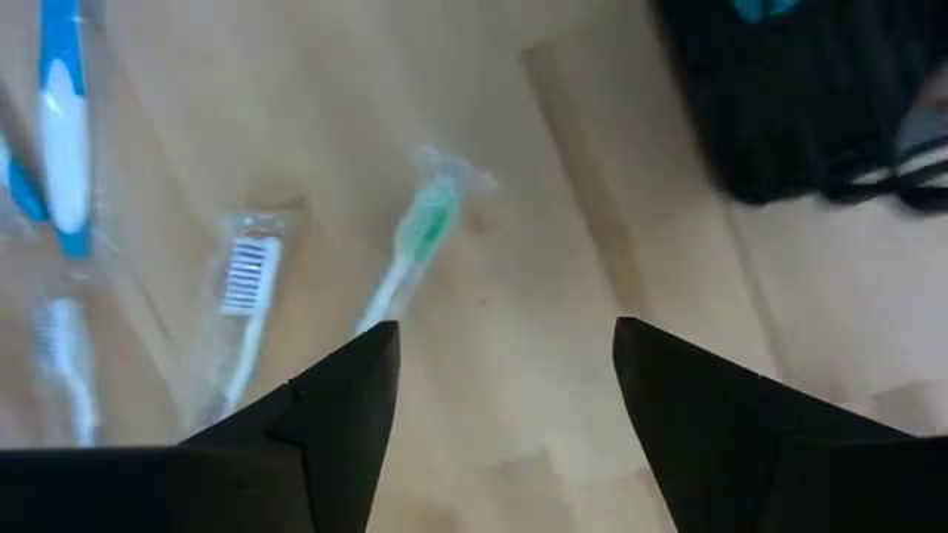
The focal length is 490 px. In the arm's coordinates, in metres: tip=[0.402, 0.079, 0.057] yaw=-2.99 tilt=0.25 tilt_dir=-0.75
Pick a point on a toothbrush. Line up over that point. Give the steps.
Toothbrush: pixel (64, 110)
Where the gripper would land: (529, 285)
Error right in the image ≈ -0.168 m
Error up in the image ≈ 0.062 m
Image right, in the arm's axes = (cos(yaw), sin(yaw)) = (cos(-2.99), sin(-2.99)) = (-0.989, -0.151)
Image up, in the arm's axes = (-sin(yaw), cos(yaw)) = (0.151, -0.989)
Move = error right * image right + error up * image up = -0.168 * (-0.989, -0.151) + 0.062 * (0.151, -0.989) = (0.176, -0.036) m
New position = tip + move = (0.402, 0.079) + (0.176, -0.036) = (0.578, 0.043) m
Length of the move = sqrt(0.176^2 + (-0.036)^2) = 0.180 m
Lined up before the move (within 0.02 m)? 0.180 >= 0.02, so no
